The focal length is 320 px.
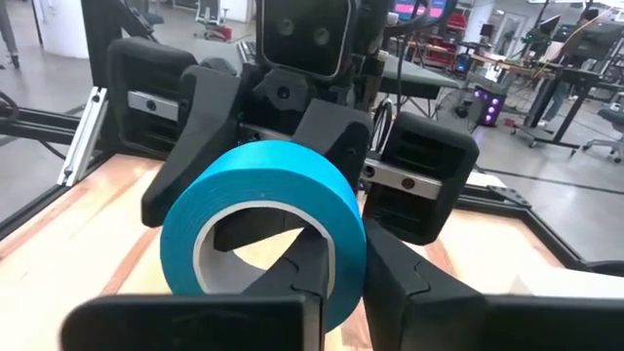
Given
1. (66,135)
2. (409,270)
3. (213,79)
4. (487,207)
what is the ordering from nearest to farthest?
(409,270) → (213,79) → (66,135) → (487,207)

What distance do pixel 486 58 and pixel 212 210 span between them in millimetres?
5163

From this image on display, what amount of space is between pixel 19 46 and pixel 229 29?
242.0 centimetres

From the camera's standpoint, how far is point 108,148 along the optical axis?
1.671ft

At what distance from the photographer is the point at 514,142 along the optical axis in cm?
406.5

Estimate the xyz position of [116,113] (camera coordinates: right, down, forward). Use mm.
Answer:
(-108, -35, 174)

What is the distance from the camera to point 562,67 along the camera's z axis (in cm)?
364.8

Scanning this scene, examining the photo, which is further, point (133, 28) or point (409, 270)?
point (133, 28)

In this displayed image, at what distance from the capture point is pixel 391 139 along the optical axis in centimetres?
15.9

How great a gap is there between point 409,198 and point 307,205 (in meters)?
0.100

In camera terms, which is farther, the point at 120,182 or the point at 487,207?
the point at 487,207

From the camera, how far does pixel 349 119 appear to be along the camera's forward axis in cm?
13.7

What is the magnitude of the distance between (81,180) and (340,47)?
0.445 m

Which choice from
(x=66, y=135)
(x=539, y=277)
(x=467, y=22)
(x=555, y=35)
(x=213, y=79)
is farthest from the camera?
(x=467, y=22)

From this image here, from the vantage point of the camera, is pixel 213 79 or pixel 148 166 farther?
pixel 148 166

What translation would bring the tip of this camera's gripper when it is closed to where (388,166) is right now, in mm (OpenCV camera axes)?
(27, -24, 50)

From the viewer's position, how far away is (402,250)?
7.9 centimetres

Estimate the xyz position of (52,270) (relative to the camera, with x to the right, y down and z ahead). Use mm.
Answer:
(-257, 93, 310)

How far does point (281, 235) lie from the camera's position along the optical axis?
420mm

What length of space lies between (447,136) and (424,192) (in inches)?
1.14

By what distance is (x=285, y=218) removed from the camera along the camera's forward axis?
122 mm

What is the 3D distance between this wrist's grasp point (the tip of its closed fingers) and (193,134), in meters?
0.069

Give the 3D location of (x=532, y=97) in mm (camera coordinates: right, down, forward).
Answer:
(3232, -1150, 4611)

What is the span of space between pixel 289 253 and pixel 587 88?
4897 millimetres

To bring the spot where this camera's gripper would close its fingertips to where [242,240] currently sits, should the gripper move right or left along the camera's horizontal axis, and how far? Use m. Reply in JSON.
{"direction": "left", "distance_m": 0.034}

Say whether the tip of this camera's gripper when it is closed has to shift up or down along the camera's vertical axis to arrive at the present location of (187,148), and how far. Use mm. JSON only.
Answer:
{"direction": "up", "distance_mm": 29}

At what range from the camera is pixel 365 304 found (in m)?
0.088
